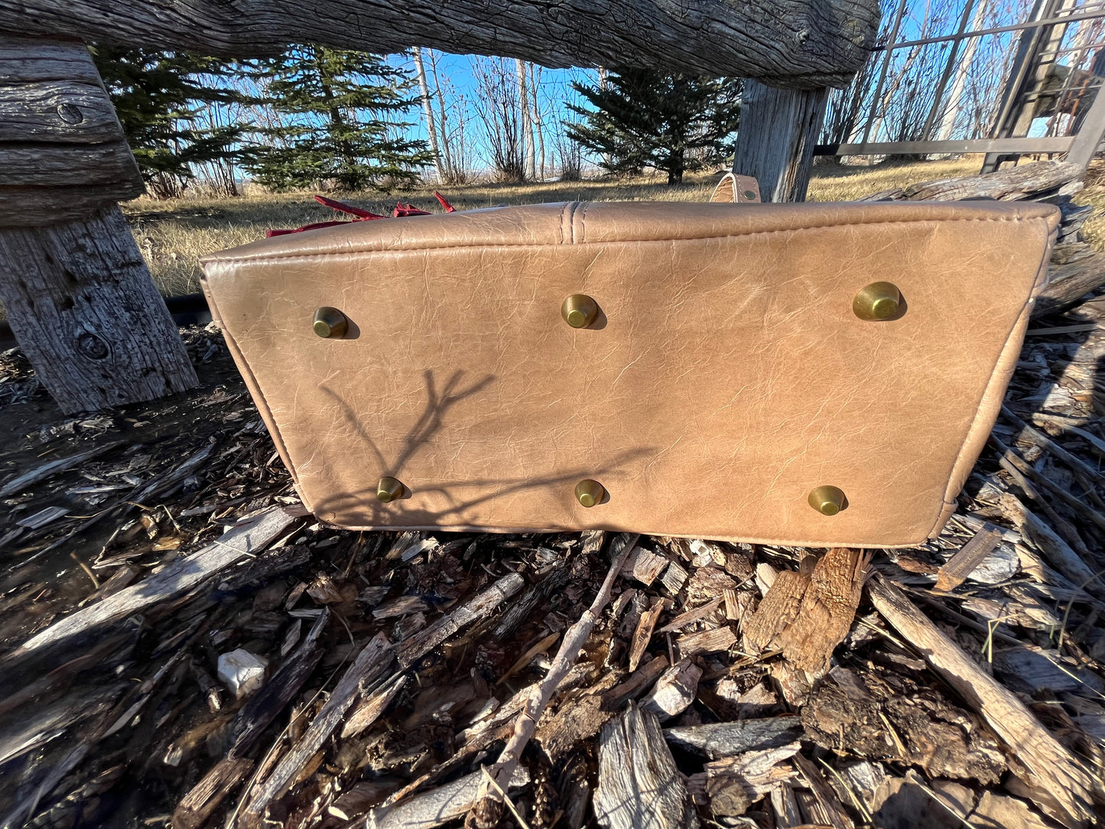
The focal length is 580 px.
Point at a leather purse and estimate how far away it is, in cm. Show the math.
Position in the image: (641, 367)
Endpoints: (243, 374), (1012, 360)
Apparent span = sqrt((1012 - 243)^2 + (374 - 360)^2) = 769 px
Actual span: about 32.7 cm
Distance = focal length * actual span / apparent span = 580 * 32.7 / 769 = 24.7 cm
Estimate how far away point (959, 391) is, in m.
0.23
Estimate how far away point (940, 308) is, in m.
0.22
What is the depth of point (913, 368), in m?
0.23
